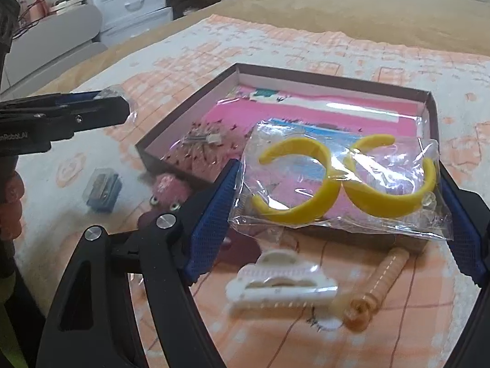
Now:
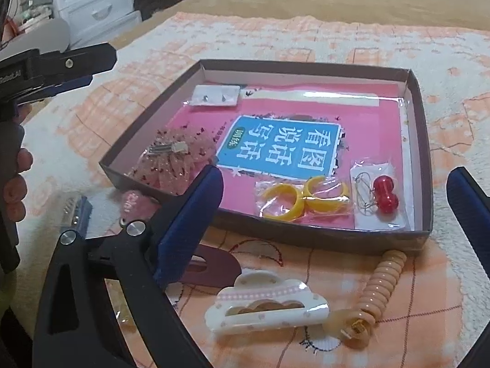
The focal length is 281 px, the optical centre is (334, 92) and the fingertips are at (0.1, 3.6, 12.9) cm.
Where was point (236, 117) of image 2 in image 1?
[267, 119]
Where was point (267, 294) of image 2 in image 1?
[285, 272]
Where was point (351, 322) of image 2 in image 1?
[355, 303]
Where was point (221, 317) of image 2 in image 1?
[241, 289]
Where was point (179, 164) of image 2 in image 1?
[212, 154]
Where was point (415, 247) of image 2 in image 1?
[417, 247]
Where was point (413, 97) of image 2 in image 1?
[430, 117]
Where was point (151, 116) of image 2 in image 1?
[187, 110]
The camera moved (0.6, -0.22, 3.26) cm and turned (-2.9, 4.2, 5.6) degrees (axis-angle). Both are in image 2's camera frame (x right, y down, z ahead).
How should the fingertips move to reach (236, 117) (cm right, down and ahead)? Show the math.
Match in image 1: (267, 119)
Lens distortion: too large to triangulate
Estimated depth ≈ 32.0 cm
Right of the camera ≈ -11.8 cm
Down from the camera ≈ 3.1 cm
Offset = (right, down, depth) - fingertips = (-11.8, 3.1, 32.0) - (0.1, 3.6, 12.9) = (-11.9, -0.5, 19.1) cm
Between the fingers? no
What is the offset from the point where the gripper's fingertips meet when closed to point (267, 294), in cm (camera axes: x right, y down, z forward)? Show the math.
Match in image 1: (285, 272)
Lens distortion: too large to triangulate
Estimated depth ≈ 13.3 cm
Right of the camera ≈ -4.0 cm
Down from the camera ≈ 12.1 cm
Offset = (right, down, depth) - fingertips = (-4.0, 12.1, 13.3) - (0.1, 3.6, 12.9) = (-4.1, 8.5, 0.4) cm
Between the fingers? no
